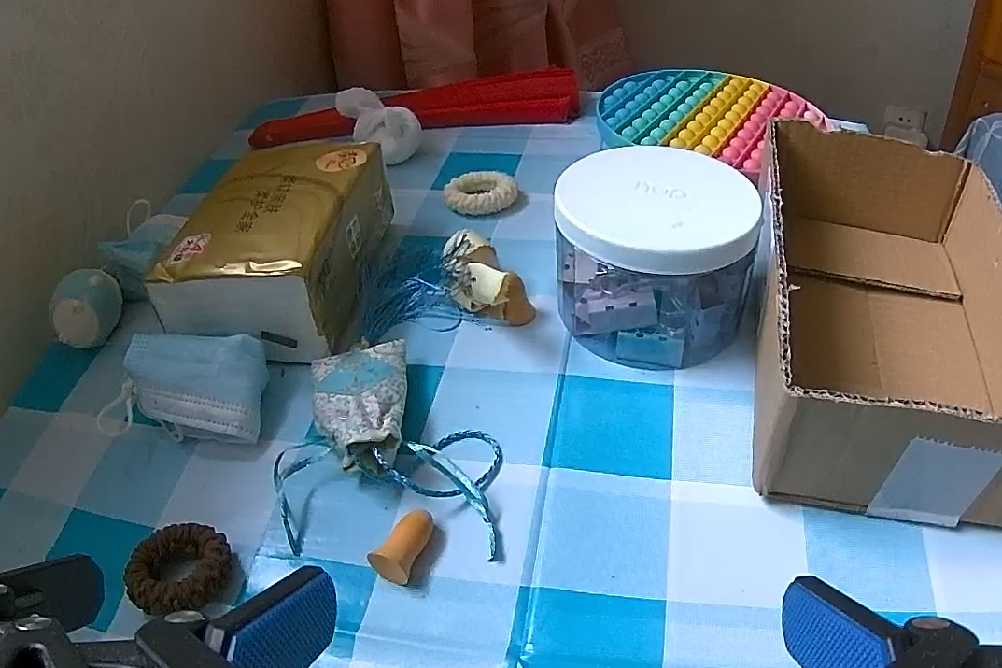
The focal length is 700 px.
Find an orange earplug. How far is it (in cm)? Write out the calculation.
Position in the image: (402, 545)
Edges: (381, 577), (432, 516)
Apparent span = √((432 - 381)² + (577 - 516)²) = 80 px
True span ≈ 3.1 cm
Distance from the camera = focal length · true span / apparent span = 700 · 3.1 / 80 = 27.1 cm
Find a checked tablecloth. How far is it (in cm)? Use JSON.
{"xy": [680, 618], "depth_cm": 24.7}
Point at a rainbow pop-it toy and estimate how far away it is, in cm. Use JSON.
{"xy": [698, 113], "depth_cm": 51.7}
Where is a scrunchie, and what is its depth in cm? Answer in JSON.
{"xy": [177, 566], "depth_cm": 25.5}
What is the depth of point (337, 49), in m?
0.678
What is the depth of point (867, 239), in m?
0.399
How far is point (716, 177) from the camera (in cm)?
32.3
